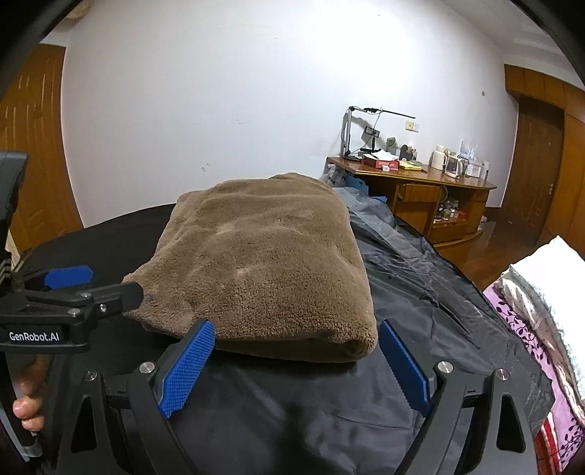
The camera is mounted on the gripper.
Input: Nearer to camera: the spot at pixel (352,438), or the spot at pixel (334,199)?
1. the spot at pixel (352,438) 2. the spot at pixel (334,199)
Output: 1
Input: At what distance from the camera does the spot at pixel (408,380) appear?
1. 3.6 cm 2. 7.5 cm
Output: 2
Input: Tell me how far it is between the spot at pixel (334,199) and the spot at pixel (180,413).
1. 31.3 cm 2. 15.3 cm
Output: 1
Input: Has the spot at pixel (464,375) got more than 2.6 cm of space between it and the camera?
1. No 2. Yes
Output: 2
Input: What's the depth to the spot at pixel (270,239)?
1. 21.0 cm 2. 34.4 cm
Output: 1
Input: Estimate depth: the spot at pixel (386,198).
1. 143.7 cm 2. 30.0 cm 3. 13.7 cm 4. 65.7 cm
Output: 1
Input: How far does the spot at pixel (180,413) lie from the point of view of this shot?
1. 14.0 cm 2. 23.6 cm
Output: 1
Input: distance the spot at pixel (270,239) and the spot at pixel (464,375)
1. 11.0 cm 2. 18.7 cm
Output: 2
